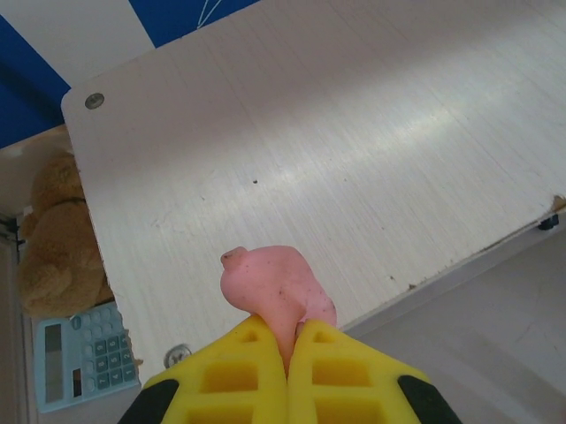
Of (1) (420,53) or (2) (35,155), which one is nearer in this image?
(1) (420,53)

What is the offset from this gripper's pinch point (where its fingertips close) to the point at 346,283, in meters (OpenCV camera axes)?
(0.025, -0.005, 0.052)

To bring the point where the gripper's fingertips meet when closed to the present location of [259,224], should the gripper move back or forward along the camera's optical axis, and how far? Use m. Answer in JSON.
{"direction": "forward", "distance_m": 0.067}

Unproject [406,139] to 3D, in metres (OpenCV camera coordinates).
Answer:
(0.060, -0.035, 0.169)

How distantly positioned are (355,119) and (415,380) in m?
0.14

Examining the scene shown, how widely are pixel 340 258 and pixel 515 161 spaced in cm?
9.2

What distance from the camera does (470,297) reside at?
0.46m

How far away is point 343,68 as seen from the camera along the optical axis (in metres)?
0.19

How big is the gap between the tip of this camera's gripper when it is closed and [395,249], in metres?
0.07

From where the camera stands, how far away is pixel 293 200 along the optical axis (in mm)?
163

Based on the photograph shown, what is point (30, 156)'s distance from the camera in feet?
1.72

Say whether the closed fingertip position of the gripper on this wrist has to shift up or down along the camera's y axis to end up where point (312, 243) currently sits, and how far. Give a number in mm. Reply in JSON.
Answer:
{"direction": "up", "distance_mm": 21}

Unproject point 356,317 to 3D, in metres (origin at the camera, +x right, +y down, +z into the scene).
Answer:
(0.030, 0.043, 0.140)

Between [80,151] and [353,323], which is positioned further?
[80,151]

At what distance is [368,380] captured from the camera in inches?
2.62

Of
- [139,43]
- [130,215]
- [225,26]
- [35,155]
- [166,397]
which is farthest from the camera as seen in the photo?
[35,155]

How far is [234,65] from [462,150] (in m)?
0.13

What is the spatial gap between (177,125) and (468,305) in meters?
0.44

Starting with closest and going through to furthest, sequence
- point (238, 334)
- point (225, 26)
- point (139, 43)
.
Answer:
point (238, 334) < point (225, 26) < point (139, 43)

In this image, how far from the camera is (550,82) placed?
17.0 centimetres

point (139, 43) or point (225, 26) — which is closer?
point (225, 26)

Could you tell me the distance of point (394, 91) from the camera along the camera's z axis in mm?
181

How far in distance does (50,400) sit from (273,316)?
509 millimetres

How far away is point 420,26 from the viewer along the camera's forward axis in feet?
0.64

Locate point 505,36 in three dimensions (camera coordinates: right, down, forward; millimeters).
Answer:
(119, -94, 185)

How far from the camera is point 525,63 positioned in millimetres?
177

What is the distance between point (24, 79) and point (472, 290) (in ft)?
2.08
